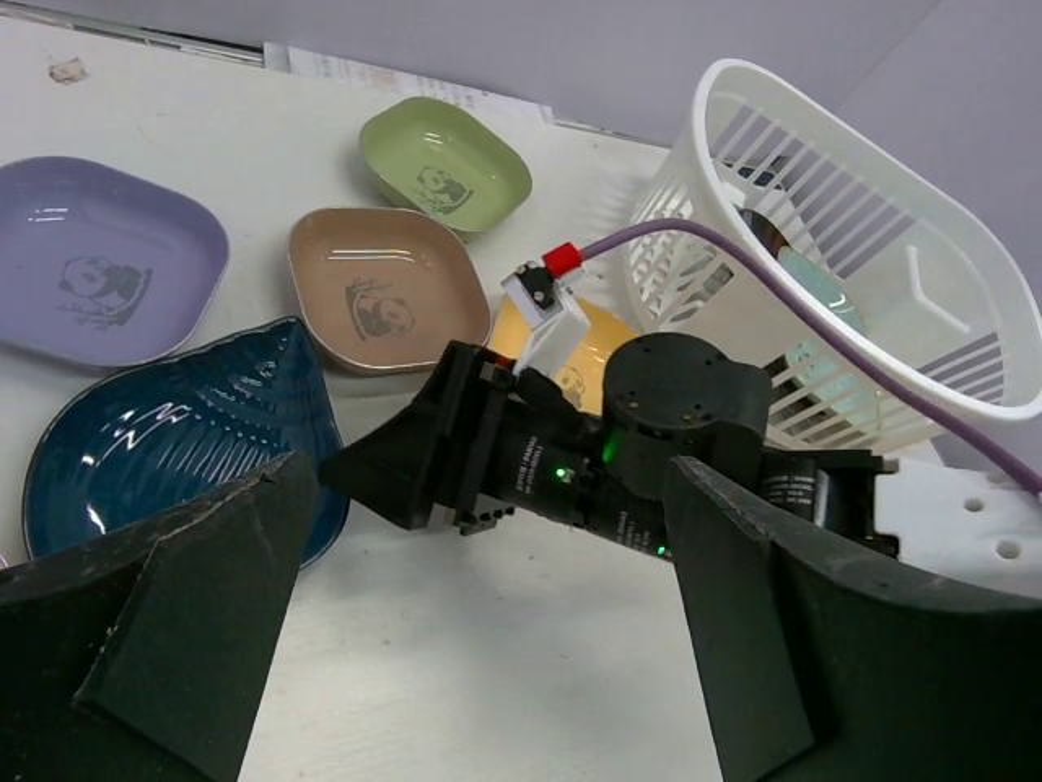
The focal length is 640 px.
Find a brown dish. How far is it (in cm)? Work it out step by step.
Location: (388, 289)
Endpoints: (302, 306), (471, 264)
Size in the image = √((471 − 302)² + (306 − 264)²) = 174 px
Physical size ≈ 14.0 cm
Depth = focal length × physical size ÷ size in the image = 640 × 14.0 ÷ 174 = 51.5 cm
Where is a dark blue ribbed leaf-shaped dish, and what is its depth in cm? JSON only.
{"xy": [171, 427], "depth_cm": 37.5}
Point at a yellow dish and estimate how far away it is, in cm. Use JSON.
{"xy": [580, 375], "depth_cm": 54.6}
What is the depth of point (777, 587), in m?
0.085
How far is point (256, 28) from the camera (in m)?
0.595
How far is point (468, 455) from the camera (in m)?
0.325
